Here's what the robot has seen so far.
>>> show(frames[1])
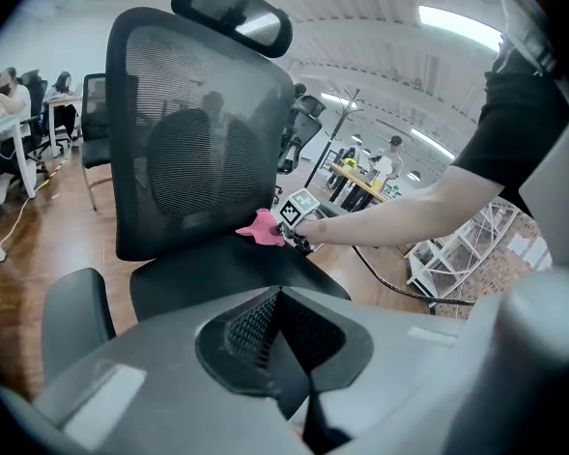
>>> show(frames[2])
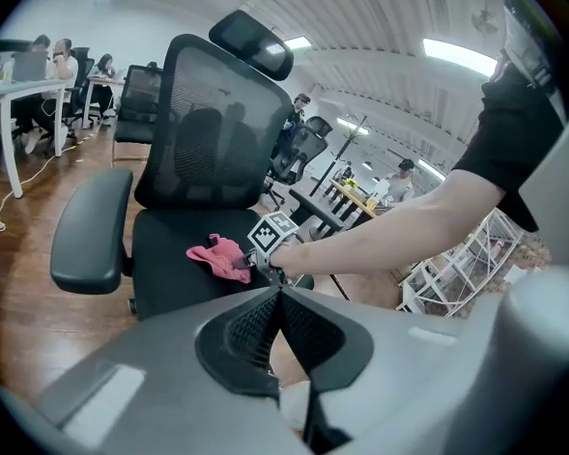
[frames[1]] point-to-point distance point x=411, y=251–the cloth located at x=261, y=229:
3.2 metres
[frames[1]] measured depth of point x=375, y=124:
3.5 metres
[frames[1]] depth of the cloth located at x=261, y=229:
0.5 metres
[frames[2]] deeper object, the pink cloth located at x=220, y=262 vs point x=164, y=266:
The pink cloth located at x=220, y=262
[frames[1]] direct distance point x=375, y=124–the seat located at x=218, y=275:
5.5 metres
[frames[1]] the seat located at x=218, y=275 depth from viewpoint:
0.3 metres
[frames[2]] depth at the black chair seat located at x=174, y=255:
0.3 metres
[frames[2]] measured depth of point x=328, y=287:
1.4 metres
